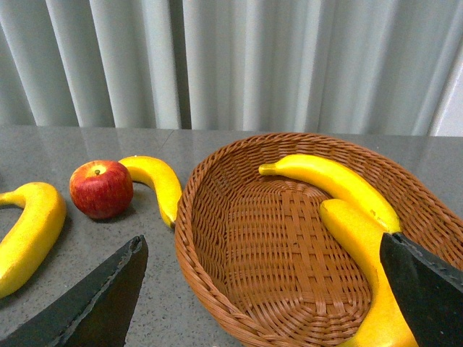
Prompt: If a line-scan sensor read this frame column by column starting from the right edge, which would it capture first, the banana located at (x=24, y=247) or the apple located at (x=100, y=183)?
Response: the apple

Prompt: Which side of the apple located at (x=100, y=183), left or right in the camera view, faces away from the banana located at (x=24, y=247)?
Response: right

